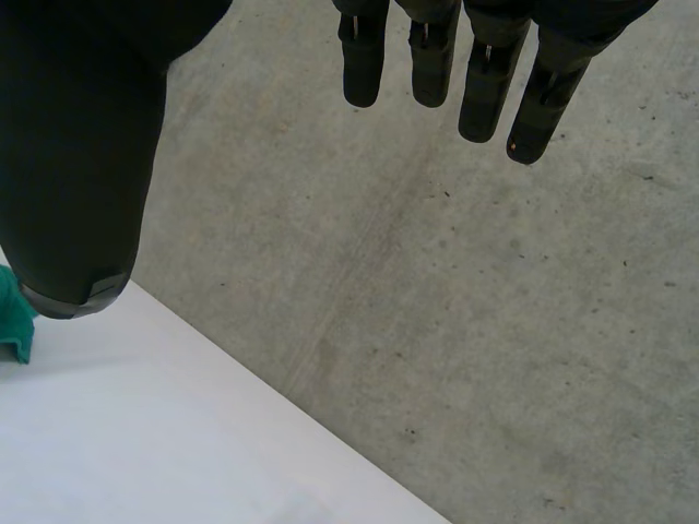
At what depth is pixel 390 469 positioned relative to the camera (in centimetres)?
66.4

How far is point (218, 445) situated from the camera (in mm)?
510

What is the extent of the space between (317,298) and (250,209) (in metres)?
0.214

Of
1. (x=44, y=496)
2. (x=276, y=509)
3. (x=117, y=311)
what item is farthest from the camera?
(x=117, y=311)

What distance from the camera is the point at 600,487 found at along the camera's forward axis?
0.570m

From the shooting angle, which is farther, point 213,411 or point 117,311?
point 117,311

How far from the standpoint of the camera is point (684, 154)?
0.576m

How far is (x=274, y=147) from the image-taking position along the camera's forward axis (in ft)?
2.604

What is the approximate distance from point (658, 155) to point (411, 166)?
34.3 cm

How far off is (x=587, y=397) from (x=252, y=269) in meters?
0.565

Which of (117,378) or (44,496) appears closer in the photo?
(44,496)

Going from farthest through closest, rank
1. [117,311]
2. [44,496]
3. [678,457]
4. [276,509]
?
[117,311] → [678,457] → [276,509] → [44,496]

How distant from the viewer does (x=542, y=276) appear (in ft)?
2.036

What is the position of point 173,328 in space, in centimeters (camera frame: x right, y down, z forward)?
(-30.8, 12.4, 76.6)

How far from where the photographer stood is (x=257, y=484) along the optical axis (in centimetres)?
48.2

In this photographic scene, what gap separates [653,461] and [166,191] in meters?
0.918

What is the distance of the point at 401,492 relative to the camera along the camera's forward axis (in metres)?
0.633

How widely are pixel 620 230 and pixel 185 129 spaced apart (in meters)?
0.792

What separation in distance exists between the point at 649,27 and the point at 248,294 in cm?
74.4

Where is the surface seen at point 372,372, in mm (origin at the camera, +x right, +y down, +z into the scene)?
(44, 184, 691)

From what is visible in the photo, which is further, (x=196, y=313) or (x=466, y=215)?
(x=196, y=313)

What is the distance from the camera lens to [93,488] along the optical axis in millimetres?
367

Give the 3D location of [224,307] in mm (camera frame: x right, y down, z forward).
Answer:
(-224, 91, 797)
